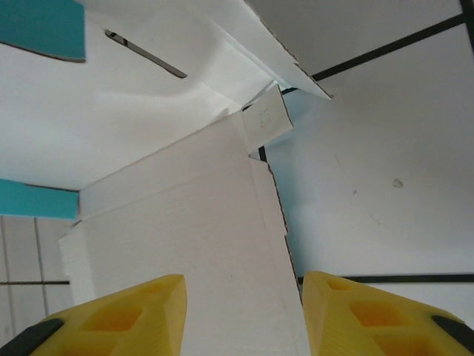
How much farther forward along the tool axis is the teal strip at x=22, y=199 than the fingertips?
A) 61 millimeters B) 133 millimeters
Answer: B) 133 millimeters
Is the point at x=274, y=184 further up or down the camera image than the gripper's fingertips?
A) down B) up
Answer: B) up
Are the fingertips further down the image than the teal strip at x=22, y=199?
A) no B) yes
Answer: B) yes
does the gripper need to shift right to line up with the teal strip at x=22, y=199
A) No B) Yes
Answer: A) No
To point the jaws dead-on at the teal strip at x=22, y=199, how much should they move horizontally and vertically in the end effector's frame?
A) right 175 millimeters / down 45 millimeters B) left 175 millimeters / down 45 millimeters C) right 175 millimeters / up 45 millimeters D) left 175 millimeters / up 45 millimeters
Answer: B) left 175 millimeters / down 45 millimeters
